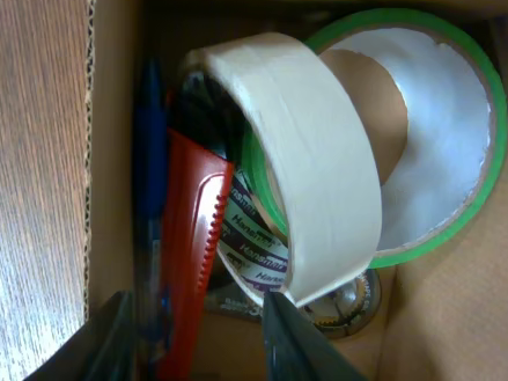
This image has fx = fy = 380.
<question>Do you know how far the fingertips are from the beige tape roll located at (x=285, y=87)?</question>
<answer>approximately 6.4cm</answer>
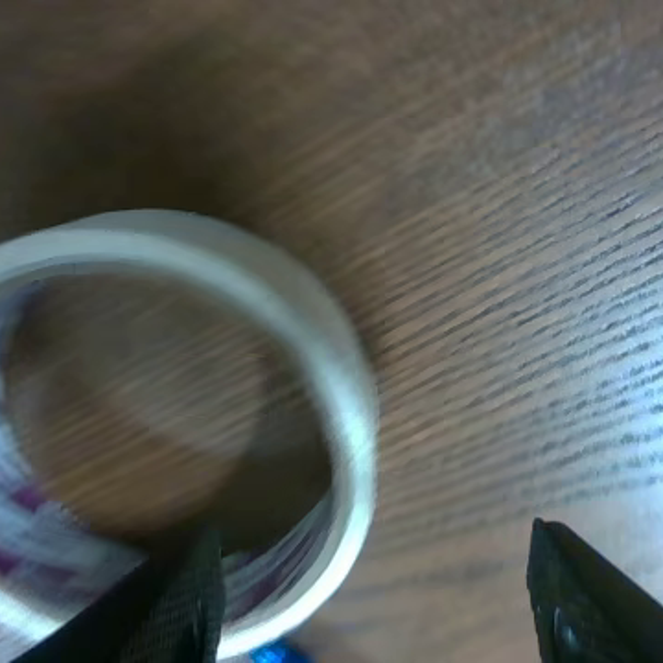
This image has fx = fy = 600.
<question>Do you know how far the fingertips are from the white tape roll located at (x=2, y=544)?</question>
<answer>approximately 8.4cm</answer>
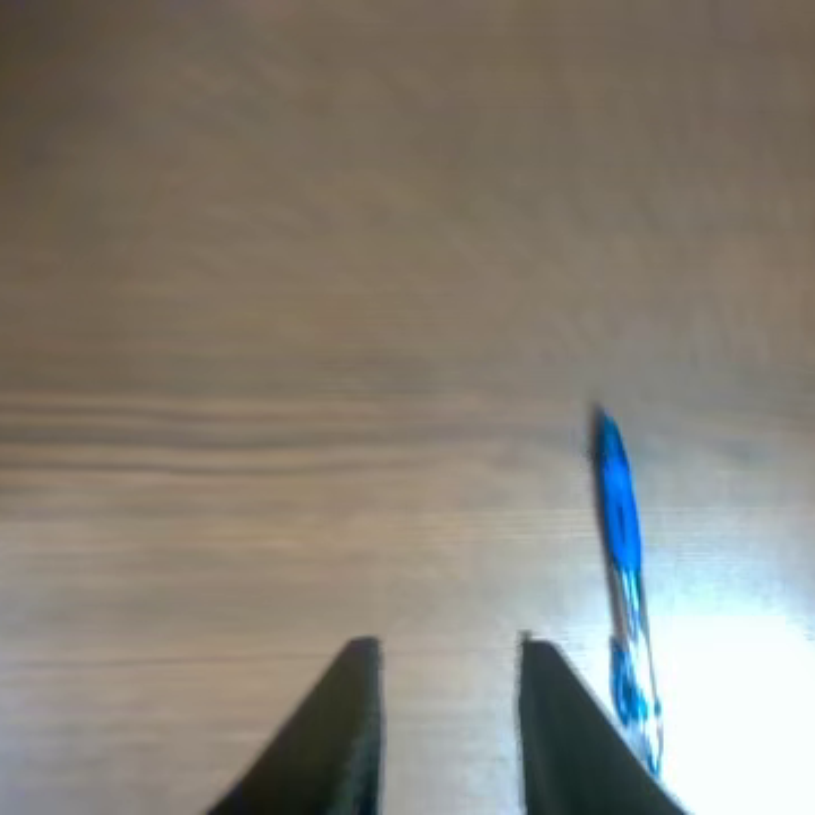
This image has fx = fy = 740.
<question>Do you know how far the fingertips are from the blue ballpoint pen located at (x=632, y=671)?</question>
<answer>approximately 21.5cm</answer>
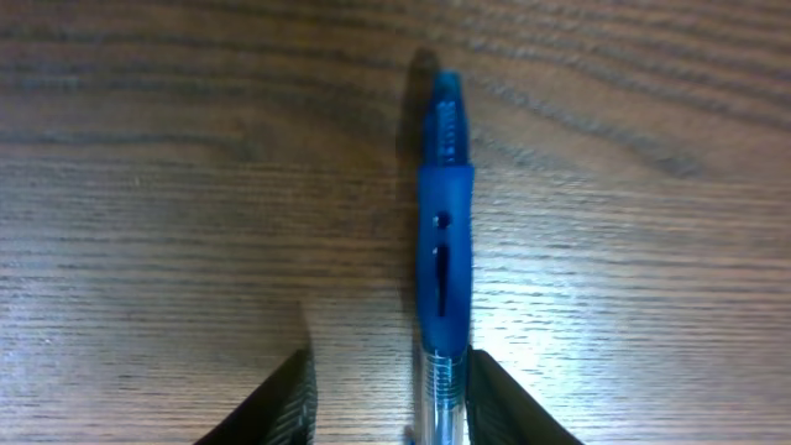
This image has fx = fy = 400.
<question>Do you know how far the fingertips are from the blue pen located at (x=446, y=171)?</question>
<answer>approximately 4.9cm</answer>
